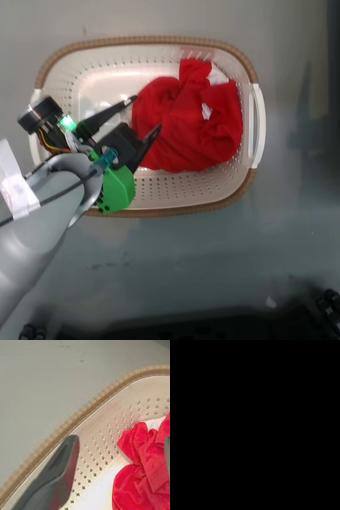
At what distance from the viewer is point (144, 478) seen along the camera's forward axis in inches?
10.73

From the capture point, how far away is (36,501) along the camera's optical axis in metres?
0.073

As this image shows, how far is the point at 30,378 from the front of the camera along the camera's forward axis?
46.8 centimetres

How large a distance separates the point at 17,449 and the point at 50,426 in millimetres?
70

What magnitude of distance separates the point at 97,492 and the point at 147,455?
0.348 ft

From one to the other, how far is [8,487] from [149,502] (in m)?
0.177

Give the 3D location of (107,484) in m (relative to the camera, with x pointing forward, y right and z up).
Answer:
(0.331, 0.036, -0.093)

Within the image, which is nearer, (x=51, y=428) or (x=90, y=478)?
(x=90, y=478)

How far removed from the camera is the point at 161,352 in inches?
17.59

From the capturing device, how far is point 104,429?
25.6cm

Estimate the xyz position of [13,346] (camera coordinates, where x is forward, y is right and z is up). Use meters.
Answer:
(0.521, -0.161, 0.180)

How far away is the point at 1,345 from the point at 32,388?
15.9cm

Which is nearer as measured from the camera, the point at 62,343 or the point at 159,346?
the point at 159,346

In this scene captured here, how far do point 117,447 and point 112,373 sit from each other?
19.4cm

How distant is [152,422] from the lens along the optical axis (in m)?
0.292

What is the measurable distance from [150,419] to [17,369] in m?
0.324

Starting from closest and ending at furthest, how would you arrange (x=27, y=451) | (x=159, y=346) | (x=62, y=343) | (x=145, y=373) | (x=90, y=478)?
(x=145, y=373)
(x=90, y=478)
(x=27, y=451)
(x=159, y=346)
(x=62, y=343)

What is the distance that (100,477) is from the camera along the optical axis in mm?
323

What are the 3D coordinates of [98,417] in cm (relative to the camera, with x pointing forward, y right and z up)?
(23.6, 1.5, 0.8)

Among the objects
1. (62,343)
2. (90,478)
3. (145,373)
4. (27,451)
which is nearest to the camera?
(145,373)

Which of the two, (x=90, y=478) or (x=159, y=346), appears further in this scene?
(x=159, y=346)

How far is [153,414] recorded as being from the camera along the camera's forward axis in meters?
0.281

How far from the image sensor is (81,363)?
46.6 centimetres
